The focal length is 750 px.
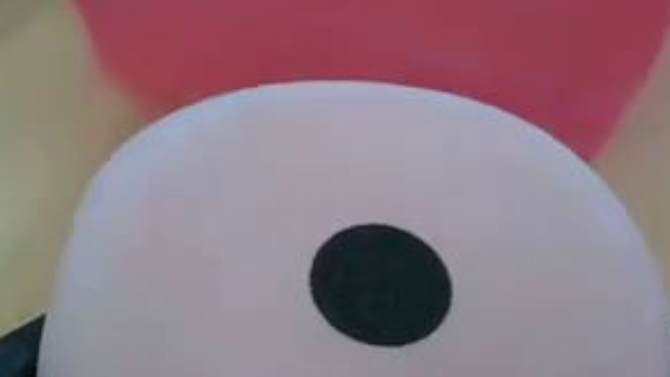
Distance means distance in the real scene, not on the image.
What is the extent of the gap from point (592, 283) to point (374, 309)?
2.5 cm

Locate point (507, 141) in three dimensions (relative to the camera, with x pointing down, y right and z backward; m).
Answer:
(-0.006, 0.021, -0.094)

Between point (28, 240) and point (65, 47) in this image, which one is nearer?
point (28, 240)

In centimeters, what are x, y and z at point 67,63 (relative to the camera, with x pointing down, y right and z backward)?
(-4.5, -9.6, -26.1)

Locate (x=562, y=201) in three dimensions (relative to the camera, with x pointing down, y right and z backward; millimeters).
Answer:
(2, 26, -89)

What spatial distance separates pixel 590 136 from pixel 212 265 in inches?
4.97

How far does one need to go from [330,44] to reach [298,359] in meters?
0.13

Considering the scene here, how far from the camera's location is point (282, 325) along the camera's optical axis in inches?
2.88

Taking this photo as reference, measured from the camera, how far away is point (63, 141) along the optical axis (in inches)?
9.23

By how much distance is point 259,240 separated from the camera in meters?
0.08

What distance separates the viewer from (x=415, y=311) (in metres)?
0.08

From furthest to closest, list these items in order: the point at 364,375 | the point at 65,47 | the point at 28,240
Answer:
the point at 65,47, the point at 28,240, the point at 364,375

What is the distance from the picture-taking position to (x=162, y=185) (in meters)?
0.08

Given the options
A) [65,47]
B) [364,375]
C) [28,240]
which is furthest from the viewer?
[65,47]

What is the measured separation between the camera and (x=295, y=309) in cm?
7.5

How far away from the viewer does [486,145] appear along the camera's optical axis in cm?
9.3

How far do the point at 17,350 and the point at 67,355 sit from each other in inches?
0.64

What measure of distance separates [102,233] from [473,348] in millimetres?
42

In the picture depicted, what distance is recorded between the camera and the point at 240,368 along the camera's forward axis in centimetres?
7.0

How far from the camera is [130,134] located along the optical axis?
24.0 centimetres

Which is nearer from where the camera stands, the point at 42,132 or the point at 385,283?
the point at 385,283

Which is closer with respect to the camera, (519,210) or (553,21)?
(519,210)

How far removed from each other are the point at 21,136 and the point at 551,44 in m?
0.19
